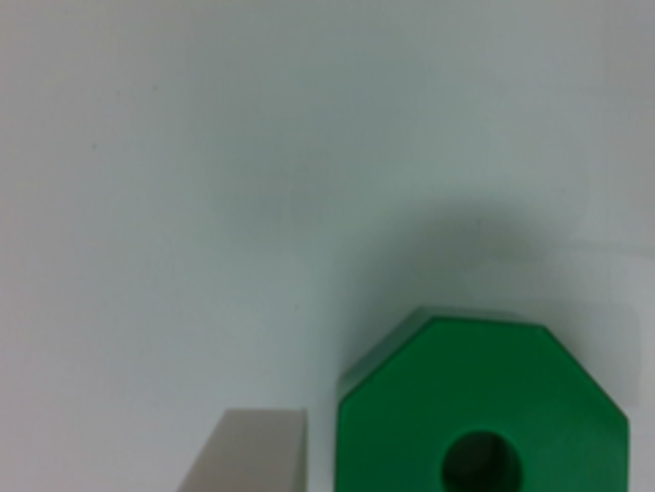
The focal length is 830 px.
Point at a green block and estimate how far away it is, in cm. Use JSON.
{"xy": [473, 463], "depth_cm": 19.8}
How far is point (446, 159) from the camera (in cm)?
20.1
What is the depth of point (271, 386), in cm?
19.9
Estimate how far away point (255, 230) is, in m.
0.20
